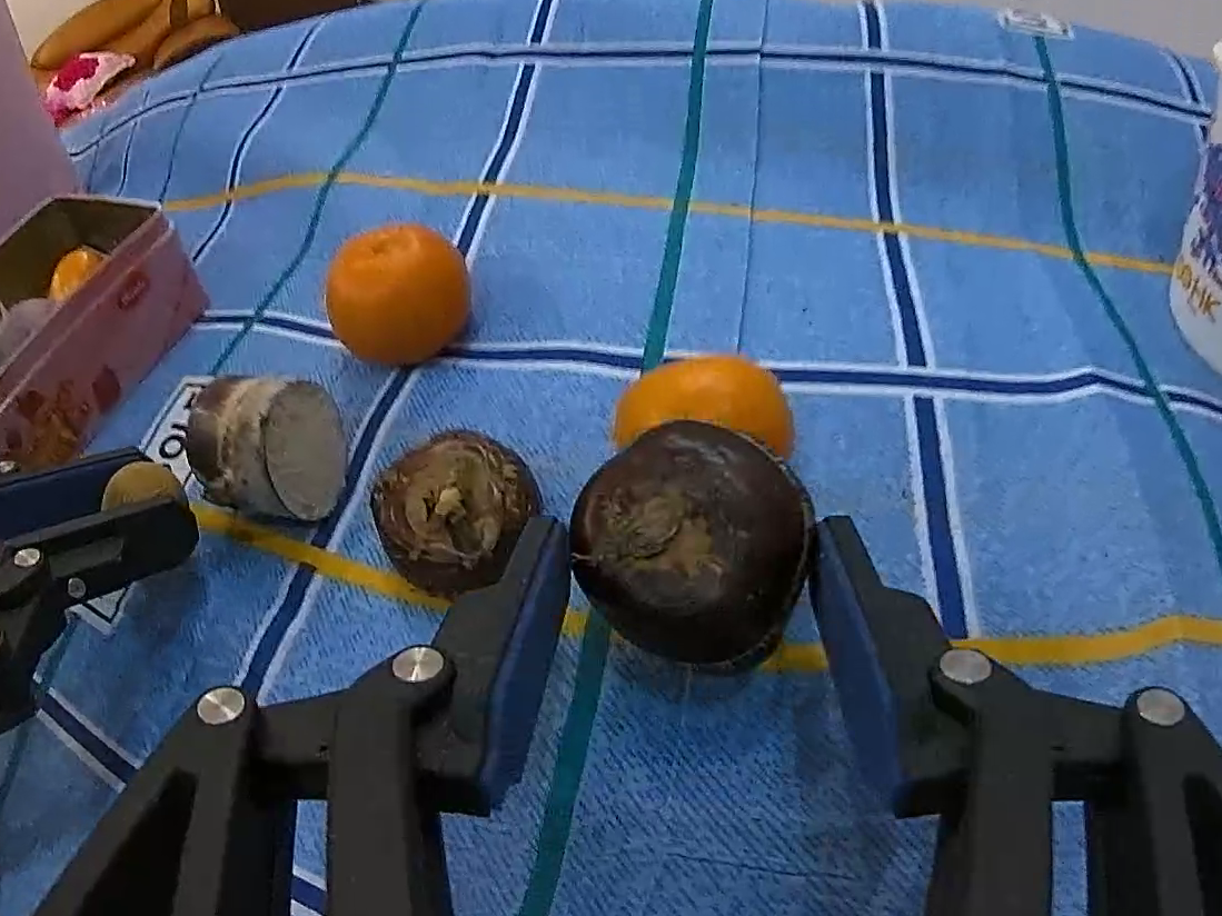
In the wrist camera's frame, what's the left/right, up/down and forward/back translation from the smaller orange near column 729, row 391 to the dark round passion fruit near column 692, row 533?
a. 8 millimetres left, 22 millimetres up and 34 millimetres back
b. 8 millimetres left, 22 millimetres down and 34 millimetres back
=> b. 8 millimetres left, 22 millimetres down and 34 millimetres back
Is the dark round passion fruit near column 692, row 533 narrow enough to fit in a gripper that opens to 20 millimetres?
a. Yes
b. No
=> b. No
